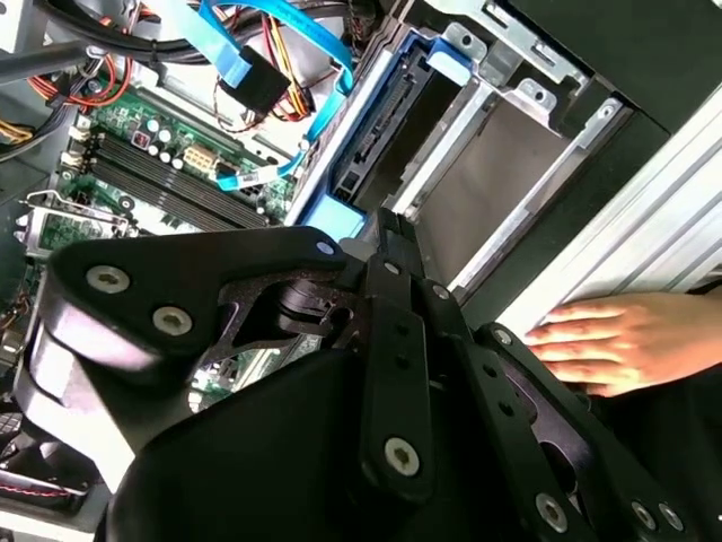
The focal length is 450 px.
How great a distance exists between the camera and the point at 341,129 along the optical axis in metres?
0.189

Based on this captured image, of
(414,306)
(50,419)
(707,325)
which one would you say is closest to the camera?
(50,419)

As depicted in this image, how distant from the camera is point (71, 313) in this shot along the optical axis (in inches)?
2.57

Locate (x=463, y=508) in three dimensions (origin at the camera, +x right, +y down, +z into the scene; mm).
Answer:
(16, 38, 70)

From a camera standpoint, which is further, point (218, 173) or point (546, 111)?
point (218, 173)

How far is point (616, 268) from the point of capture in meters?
0.405

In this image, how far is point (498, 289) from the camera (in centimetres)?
20.0

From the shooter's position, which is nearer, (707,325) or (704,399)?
(707,325)

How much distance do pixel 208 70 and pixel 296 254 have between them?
0.837ft

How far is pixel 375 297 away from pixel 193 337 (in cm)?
4.3

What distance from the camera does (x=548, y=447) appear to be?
0.104 meters

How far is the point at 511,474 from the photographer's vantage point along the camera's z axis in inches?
2.75

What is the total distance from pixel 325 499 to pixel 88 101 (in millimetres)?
309

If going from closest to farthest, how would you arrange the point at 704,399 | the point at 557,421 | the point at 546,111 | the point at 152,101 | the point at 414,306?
the point at 557,421 → the point at 414,306 → the point at 546,111 → the point at 152,101 → the point at 704,399

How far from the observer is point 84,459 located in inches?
12.75

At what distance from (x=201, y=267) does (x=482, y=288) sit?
14.3 centimetres

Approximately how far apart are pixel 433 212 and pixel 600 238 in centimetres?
16.7

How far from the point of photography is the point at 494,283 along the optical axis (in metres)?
0.198

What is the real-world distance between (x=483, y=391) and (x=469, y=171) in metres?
0.244

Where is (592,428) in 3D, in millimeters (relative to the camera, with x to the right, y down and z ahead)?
(52, 35, 98)

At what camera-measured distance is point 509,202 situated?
0.235m

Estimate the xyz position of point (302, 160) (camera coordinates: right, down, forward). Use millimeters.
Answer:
(-35, -67, 277)
